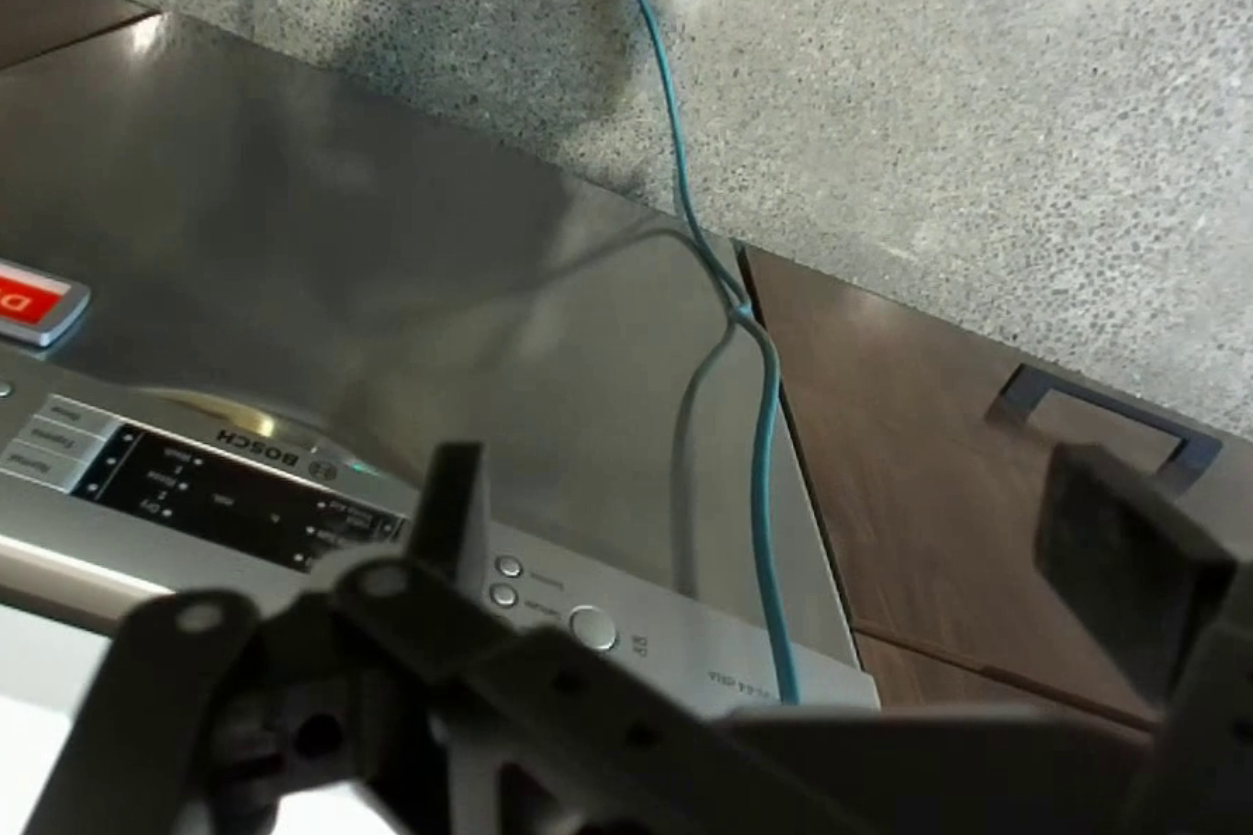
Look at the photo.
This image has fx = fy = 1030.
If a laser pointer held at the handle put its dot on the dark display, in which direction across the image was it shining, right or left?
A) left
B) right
A
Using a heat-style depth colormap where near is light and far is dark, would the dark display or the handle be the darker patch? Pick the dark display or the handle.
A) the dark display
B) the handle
B
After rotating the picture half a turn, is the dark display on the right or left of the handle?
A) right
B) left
A
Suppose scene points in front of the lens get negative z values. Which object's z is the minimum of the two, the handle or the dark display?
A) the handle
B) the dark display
A
